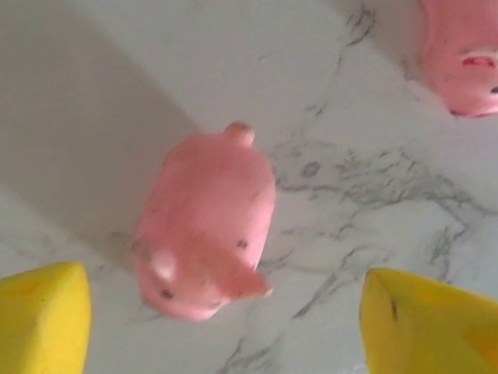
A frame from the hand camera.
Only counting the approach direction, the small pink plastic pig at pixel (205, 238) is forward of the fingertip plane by 18mm.
